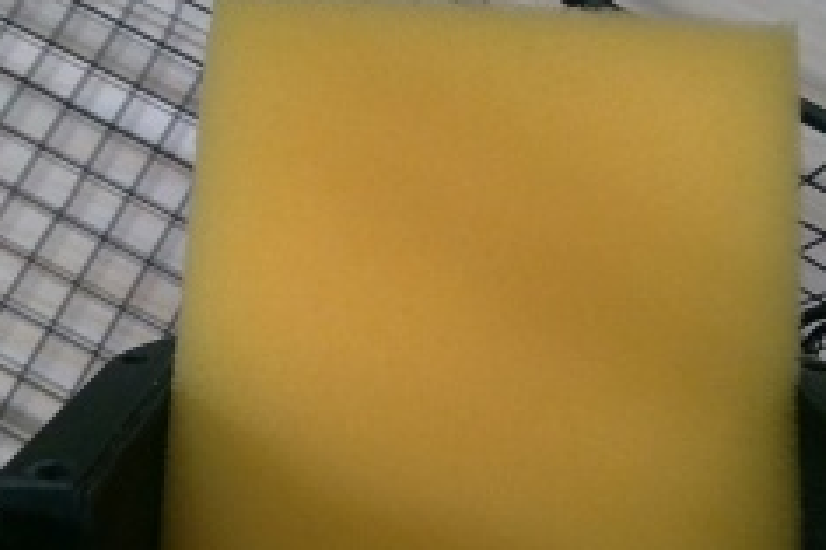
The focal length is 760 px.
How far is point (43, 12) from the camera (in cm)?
20.0
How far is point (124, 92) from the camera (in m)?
0.20
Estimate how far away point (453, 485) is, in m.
0.08
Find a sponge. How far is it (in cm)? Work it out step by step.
Position in the image: (477, 523)
Endpoints: (176, 369), (792, 369)
Span in pixels = 792 - 176 = 616 px
Real span ≈ 6.5 cm
Distance = focal length * real span / span in pixels = 760 * 6.5 / 616 = 8.0 cm
